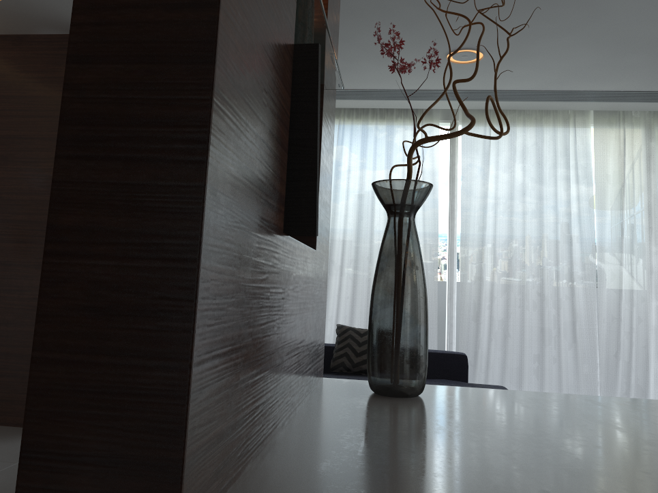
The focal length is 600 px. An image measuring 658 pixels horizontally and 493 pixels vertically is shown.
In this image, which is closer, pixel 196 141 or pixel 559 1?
pixel 196 141

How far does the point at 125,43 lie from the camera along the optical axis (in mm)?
408

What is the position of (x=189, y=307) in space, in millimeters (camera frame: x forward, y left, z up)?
(387, 89, -39)

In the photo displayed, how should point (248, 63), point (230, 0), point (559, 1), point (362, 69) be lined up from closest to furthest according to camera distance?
point (230, 0), point (248, 63), point (559, 1), point (362, 69)

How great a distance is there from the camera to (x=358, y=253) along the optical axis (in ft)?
17.4

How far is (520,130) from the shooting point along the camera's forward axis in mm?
5233

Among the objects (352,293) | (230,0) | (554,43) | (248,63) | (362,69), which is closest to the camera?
(230,0)

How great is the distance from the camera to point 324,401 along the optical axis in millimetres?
888

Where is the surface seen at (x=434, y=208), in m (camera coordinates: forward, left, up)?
(5.28, -0.93, 0.34)

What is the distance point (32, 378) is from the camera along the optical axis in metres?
0.39

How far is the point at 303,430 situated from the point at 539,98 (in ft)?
15.4

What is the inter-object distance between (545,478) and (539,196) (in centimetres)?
486

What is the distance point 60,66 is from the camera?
3946mm

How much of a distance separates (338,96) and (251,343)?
184 inches

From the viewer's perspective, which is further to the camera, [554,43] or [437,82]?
[437,82]

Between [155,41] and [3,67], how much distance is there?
14.1 ft

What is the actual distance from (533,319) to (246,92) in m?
5.01

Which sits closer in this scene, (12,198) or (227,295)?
(227,295)

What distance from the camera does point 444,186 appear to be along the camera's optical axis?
5404mm

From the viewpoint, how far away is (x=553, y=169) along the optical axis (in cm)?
515

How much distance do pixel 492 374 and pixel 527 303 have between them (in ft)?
2.16

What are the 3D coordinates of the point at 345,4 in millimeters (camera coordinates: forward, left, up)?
(3367, -94, 1393)

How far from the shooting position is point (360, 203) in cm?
533
